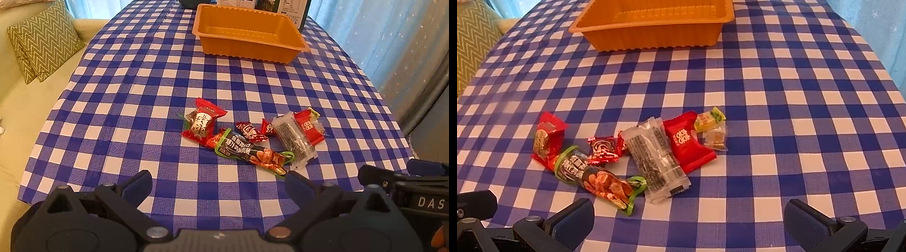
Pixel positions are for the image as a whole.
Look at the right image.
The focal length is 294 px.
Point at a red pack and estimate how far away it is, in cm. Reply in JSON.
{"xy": [688, 146], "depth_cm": 31.6}
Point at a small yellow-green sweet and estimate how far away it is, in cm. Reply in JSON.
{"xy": [710, 120], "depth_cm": 35.1}
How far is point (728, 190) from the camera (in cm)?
30.0
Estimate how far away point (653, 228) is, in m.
0.278
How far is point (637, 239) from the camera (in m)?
0.271
